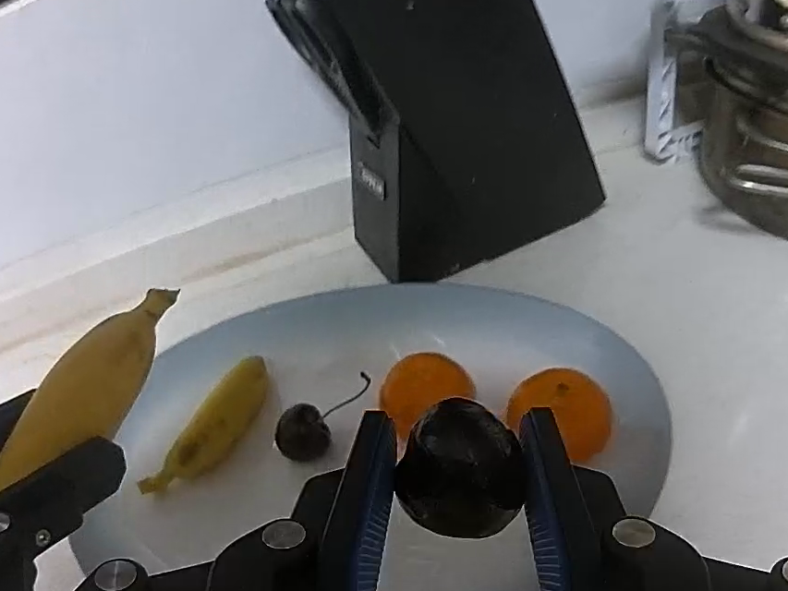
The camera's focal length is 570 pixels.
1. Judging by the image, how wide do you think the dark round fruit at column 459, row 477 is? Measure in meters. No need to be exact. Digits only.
0.03
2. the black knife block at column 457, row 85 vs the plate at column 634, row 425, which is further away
black knife block
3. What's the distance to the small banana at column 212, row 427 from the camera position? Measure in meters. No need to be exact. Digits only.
0.26
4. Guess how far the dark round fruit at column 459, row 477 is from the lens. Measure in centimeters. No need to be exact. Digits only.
10
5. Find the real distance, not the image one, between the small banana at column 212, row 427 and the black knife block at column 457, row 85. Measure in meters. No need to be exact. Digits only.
0.23
